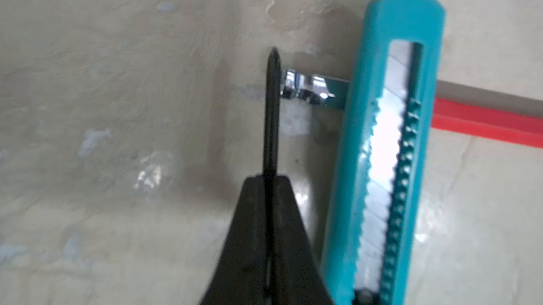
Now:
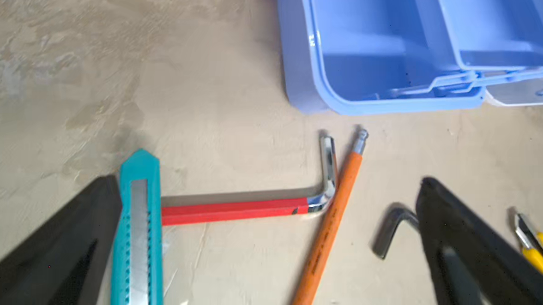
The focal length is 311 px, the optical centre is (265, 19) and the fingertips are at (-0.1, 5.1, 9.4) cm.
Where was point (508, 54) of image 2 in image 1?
out of view
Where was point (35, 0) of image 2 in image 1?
out of view
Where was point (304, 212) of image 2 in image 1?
out of view
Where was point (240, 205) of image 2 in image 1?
[541, 123]
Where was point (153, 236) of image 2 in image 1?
[418, 142]
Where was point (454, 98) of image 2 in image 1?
out of view
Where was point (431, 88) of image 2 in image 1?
out of view
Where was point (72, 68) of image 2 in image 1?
out of view
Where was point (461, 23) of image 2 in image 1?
out of view
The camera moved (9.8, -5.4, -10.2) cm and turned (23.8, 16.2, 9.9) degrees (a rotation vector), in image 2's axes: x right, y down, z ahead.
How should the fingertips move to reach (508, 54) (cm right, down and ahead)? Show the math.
In image 1: out of view, so can't triangulate
Depth by eye ≈ 26.2 cm
Right of the camera ≈ 20.6 cm
Down from the camera ≈ 2.8 cm
Offset = (right, down, depth) - fingertips = (20.6, 2.8, 26.2) - (-0.1, 5.1, 9.4) = (20.7, -2.3, 16.8) cm
If I closed now, would that point be between the fingertips? no
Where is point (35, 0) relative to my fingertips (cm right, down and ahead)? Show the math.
In image 1: out of view, so can't triangulate
Depth by eye ≈ 23.5 cm
Right of the camera = (x - centre x) · depth / focal length = (35 - 265) · 23.5 / 311 = -17.4 cm
Down from the camera = (y - centre y) · depth / focal length = (0 - 19) · 23.5 / 311 = -1.4 cm
Offset = (right, down, depth) - fingertips = (-17.4, -1.4, 23.5) - (-0.1, 5.1, 9.4) = (-17.3, -6.5, 14.1) cm
If I closed now, would that point be between the fingertips? no
